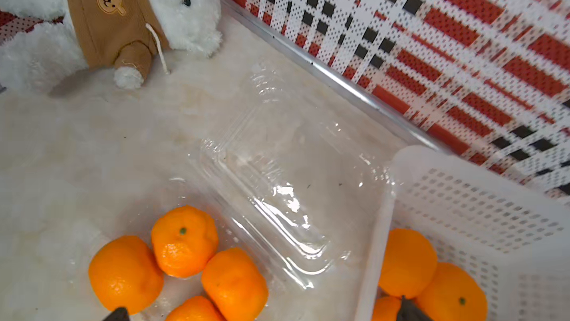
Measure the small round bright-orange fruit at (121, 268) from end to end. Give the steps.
Real size ≈ 7.4 cm
Edge pixels: (108, 243), (142, 310)
Size in the image = √((142 - 108)² + (310 - 243)²) = 75 px
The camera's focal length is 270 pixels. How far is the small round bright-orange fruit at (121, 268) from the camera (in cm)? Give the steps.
Depth = focal length × real size / size in the image = 270 × 7.4 / 75 = 26.6 cm
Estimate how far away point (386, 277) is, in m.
0.30
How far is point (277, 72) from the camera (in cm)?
47.6
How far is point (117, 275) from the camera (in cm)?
26.8
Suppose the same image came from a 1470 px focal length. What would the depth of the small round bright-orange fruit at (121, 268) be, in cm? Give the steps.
Depth = focal length × real size / size in the image = 1470 × 7.4 / 75 = 145.0 cm
